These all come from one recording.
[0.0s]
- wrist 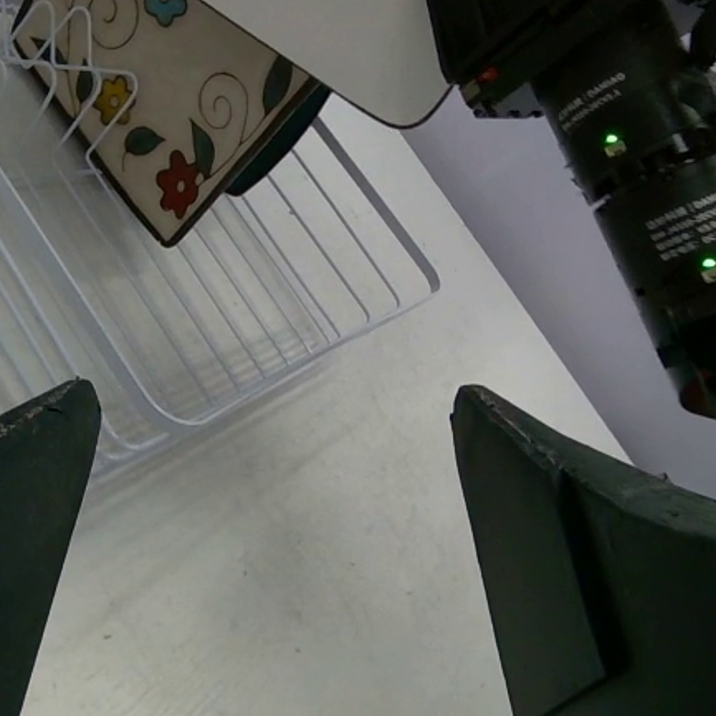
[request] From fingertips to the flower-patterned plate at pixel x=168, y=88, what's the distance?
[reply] ~33.9 centimeters
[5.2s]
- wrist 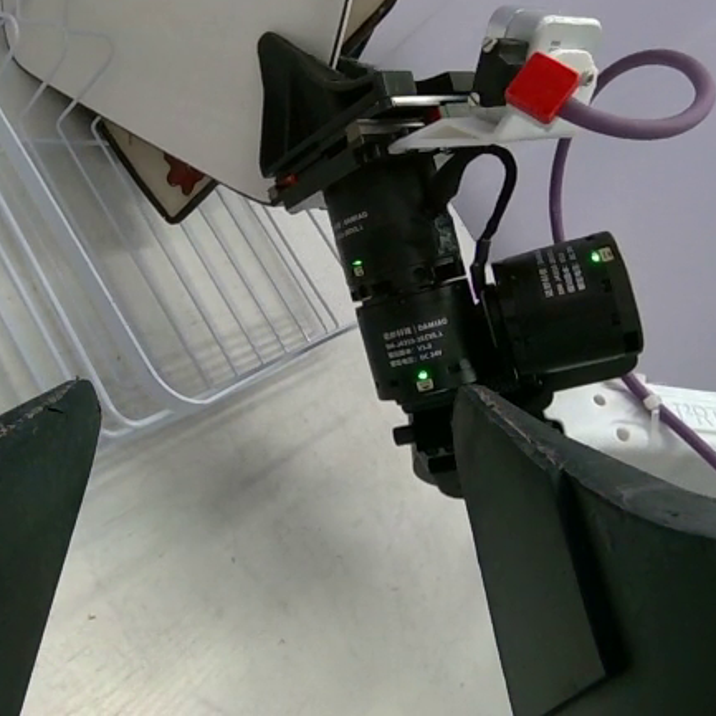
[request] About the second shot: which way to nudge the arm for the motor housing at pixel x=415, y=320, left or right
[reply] right
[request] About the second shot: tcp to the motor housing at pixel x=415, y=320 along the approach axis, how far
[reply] ~10.9 centimeters
